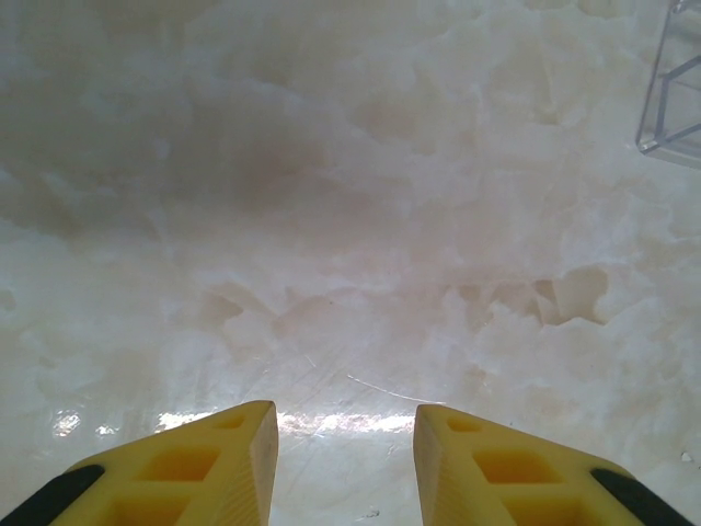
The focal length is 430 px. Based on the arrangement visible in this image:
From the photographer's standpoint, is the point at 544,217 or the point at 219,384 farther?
the point at 544,217

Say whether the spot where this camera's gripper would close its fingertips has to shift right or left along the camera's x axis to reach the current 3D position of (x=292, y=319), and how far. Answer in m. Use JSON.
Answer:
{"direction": "left", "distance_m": 0.019}

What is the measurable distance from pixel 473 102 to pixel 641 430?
186 mm

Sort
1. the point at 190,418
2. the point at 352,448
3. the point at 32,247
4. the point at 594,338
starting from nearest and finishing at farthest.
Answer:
the point at 32,247
the point at 190,418
the point at 352,448
the point at 594,338

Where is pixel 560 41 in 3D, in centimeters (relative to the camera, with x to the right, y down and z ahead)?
(8.5, -8.8, 16.7)

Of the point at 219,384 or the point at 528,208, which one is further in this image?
the point at 528,208

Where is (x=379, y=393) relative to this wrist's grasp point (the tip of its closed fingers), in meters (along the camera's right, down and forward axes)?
(0.014, 0.017, 0.079)

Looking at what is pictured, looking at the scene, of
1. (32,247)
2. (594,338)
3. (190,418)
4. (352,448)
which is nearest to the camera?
(32,247)

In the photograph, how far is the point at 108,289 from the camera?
0.454 ft

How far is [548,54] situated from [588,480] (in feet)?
0.53

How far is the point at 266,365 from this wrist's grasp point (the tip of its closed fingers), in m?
0.07

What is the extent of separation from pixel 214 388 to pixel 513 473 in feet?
0.36

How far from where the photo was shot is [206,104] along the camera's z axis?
137 millimetres

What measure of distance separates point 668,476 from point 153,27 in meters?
0.31

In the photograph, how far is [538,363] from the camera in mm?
191

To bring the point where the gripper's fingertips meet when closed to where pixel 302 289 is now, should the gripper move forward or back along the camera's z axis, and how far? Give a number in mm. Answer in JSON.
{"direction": "forward", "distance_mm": 62}

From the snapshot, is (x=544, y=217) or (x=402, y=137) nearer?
(x=402, y=137)

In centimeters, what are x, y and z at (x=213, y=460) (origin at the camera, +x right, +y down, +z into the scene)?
(-2.2, 3.2, 7.1)

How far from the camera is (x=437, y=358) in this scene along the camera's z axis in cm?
17.7

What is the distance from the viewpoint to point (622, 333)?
0.20 m

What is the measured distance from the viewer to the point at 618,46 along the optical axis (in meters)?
0.17

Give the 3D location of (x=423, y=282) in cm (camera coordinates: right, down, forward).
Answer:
(3.1, 0.6, 16.9)

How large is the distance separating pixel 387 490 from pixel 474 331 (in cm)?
7.7

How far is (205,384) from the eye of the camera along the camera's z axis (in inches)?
6.00

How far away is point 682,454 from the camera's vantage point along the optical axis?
22.9 centimetres

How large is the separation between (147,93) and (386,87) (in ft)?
0.26

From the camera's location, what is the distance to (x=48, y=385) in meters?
0.14
